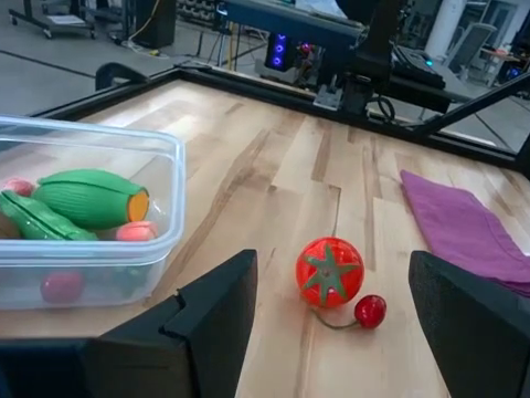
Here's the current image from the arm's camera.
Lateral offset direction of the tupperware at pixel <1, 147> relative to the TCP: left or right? Left.
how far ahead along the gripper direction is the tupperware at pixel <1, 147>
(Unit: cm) Approx. 19.6 centimeters.
